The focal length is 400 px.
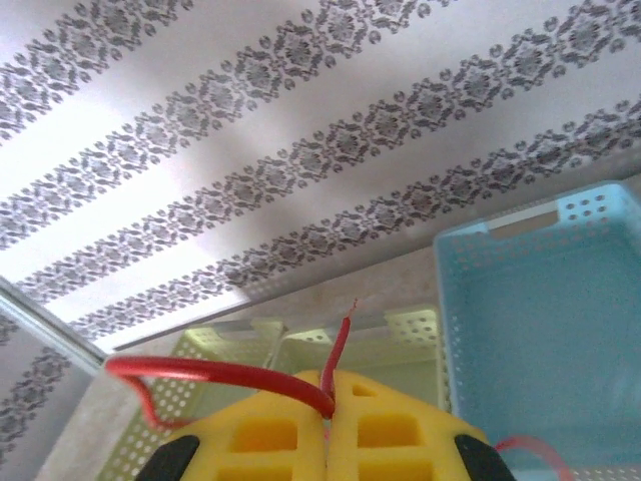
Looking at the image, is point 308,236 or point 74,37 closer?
point 74,37

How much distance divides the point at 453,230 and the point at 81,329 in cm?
81.9

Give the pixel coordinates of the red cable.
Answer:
(201, 372)

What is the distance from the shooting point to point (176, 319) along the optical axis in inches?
32.24

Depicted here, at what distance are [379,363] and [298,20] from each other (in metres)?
0.426

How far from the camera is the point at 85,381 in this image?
0.889 meters

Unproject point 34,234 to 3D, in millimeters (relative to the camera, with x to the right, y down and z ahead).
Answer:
(-519, -18, 707)

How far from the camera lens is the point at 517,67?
46.9 centimetres

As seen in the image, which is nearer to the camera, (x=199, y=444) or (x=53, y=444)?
(x=199, y=444)

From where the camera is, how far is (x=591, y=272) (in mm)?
447

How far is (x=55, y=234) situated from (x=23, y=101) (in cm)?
24.6

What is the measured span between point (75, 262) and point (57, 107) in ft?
1.015

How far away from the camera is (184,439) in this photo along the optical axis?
63mm

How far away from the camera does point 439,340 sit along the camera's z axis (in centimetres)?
39.0

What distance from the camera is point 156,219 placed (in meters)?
0.663

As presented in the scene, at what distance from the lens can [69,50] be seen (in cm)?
50.3

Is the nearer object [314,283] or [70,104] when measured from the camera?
[70,104]

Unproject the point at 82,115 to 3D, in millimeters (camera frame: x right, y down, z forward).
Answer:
(-340, -184, 557)
